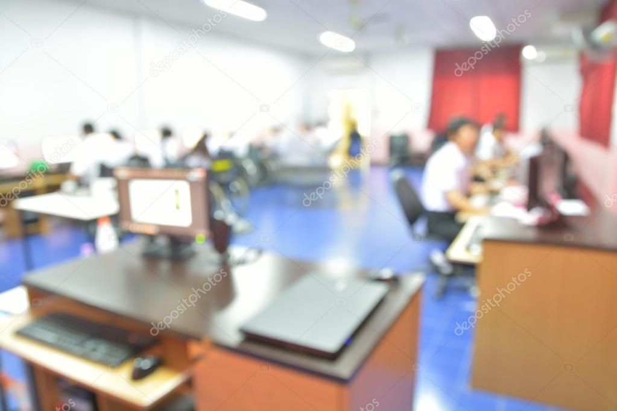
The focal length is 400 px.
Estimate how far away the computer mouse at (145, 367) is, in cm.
131.8
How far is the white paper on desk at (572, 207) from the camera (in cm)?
272.1
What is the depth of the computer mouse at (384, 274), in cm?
163.2
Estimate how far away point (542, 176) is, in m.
2.334
